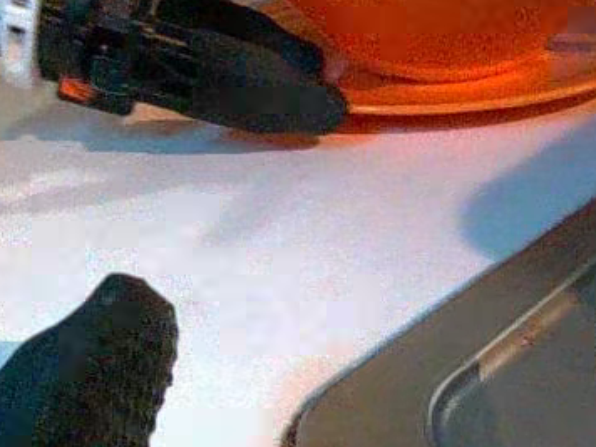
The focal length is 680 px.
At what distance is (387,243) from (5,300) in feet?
0.362

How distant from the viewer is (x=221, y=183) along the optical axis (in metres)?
0.239

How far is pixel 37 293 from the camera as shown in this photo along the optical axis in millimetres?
198

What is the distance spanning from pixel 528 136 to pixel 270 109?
9.3cm

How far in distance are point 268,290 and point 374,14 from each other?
11.1 centimetres

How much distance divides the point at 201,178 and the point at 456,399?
0.452 feet

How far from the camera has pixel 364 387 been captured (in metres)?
0.142

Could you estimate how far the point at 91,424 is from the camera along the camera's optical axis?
7.3 cm

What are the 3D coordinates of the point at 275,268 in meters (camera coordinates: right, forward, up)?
(-0.006, 0.190, -0.013)

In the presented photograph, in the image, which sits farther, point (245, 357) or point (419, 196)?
point (419, 196)

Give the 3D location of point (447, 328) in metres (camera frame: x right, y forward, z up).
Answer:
(0.035, 0.155, -0.025)

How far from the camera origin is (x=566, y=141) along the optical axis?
232 mm

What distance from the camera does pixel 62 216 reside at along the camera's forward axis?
0.236m

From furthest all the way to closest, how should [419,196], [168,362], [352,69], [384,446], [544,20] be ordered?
[352,69]
[544,20]
[419,196]
[384,446]
[168,362]

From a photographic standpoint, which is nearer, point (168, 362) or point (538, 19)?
point (168, 362)

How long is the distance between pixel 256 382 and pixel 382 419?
3.3 cm

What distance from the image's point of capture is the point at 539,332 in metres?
0.151

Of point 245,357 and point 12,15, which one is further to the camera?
point 12,15

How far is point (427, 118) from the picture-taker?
0.867 ft

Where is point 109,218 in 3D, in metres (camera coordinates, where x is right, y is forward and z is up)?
(-0.062, 0.230, 0.001)

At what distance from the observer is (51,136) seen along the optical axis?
0.296 m

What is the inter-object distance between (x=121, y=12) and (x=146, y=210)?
6.6cm

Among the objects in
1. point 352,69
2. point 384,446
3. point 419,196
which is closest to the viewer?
point 384,446
